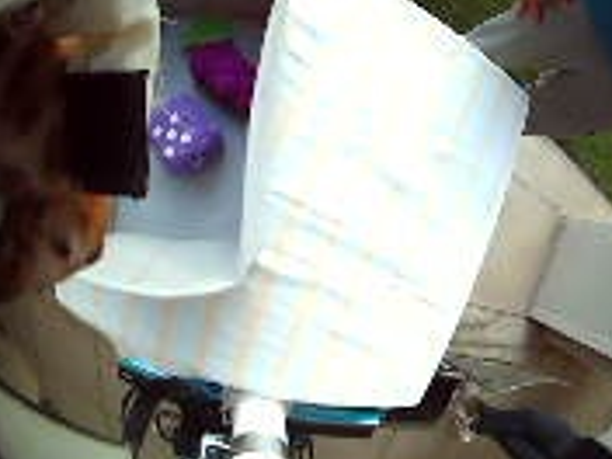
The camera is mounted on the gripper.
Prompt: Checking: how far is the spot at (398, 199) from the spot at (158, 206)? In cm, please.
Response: 34.7cm

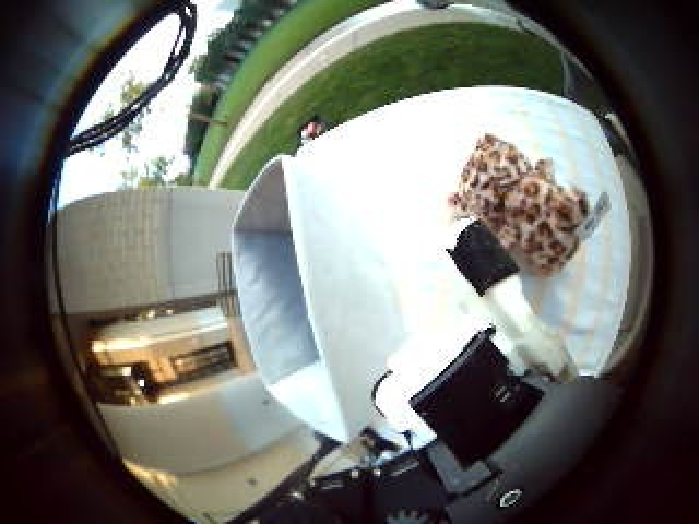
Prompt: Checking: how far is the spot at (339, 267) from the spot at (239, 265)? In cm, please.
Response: 24.0cm

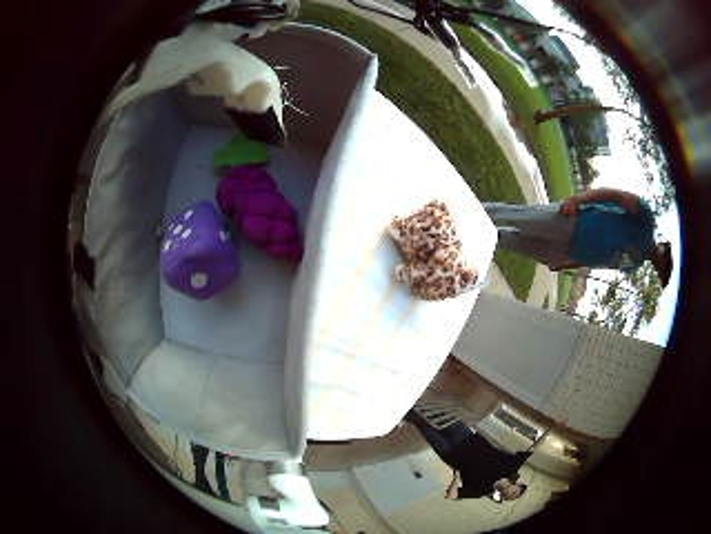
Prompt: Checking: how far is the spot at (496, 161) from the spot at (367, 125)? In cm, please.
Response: 231.0cm

